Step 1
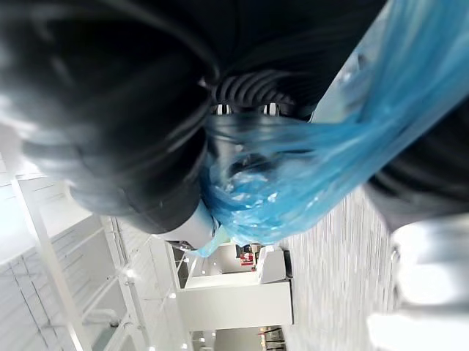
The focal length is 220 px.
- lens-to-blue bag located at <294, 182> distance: 8.8 centimetres
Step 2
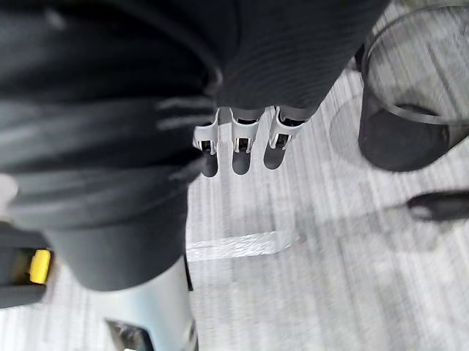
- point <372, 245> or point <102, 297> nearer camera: Point <102, 297>
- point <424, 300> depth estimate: 44.1 centimetres
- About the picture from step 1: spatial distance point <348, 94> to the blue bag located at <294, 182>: 3.5 centimetres
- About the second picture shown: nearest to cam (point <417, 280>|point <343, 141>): Point <417, 280>
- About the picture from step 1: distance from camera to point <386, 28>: 5.8 centimetres
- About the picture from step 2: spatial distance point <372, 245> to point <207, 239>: 42.3 centimetres
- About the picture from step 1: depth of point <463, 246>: 8.2 centimetres
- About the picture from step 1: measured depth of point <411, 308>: 8.8 centimetres
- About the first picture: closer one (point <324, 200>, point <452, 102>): Point <452, 102>
